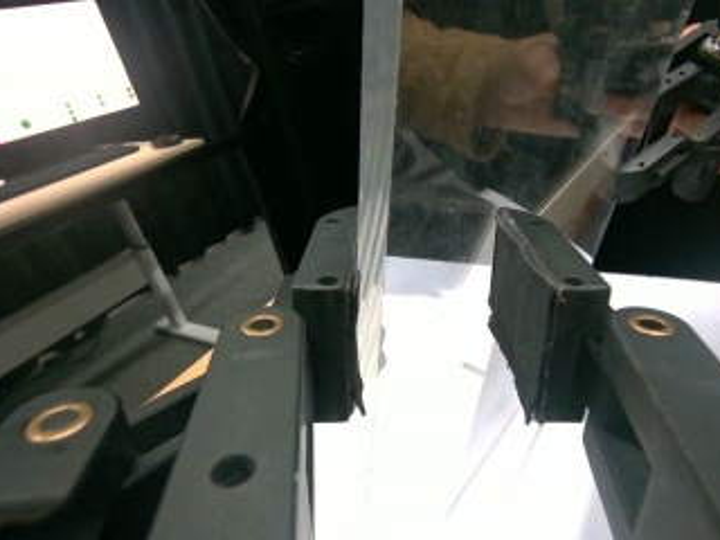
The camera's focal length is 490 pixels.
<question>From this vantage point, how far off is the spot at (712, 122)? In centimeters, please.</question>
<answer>23.8</answer>
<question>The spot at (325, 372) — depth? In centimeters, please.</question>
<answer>8.9</answer>
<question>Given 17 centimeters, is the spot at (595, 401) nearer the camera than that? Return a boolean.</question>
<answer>True</answer>
